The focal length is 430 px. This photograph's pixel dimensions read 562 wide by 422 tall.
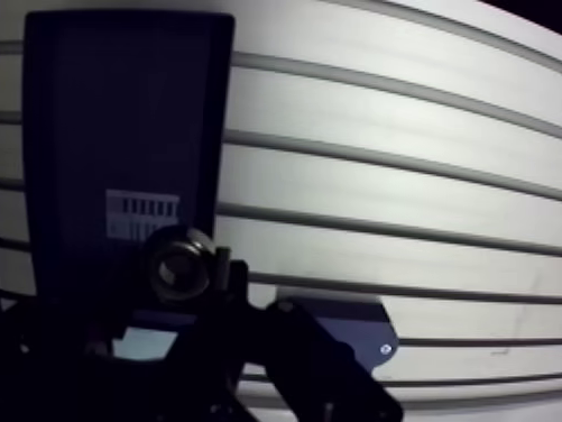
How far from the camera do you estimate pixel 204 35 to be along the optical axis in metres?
0.24

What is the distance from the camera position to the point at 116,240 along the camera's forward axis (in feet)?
0.93

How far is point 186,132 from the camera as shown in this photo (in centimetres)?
26.0

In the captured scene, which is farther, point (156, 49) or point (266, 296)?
point (266, 296)

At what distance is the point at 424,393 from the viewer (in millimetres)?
374

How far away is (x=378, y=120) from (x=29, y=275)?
0.28 m

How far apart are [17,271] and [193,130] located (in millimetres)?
186

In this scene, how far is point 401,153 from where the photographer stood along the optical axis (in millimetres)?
282

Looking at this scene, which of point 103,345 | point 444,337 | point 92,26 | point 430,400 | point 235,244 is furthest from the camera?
point 430,400

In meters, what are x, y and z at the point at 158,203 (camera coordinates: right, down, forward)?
(-0.080, -0.005, 0.275)

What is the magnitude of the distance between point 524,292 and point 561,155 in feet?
0.41

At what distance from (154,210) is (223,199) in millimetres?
47

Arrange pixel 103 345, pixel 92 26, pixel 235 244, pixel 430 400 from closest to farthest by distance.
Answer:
pixel 103 345, pixel 92 26, pixel 235 244, pixel 430 400

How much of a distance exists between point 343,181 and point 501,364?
26.2 centimetres

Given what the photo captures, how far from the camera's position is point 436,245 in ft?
1.02

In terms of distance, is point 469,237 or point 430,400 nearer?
point 469,237

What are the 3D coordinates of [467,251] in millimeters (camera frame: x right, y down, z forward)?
(147, 31, 315)

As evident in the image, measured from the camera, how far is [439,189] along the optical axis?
294mm

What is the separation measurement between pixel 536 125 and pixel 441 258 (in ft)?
0.43

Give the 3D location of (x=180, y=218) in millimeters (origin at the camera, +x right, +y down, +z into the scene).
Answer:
(-67, 5, 280)

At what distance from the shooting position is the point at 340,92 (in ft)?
0.87

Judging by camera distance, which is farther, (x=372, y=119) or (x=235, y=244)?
(x=235, y=244)

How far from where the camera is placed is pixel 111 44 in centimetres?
23.6
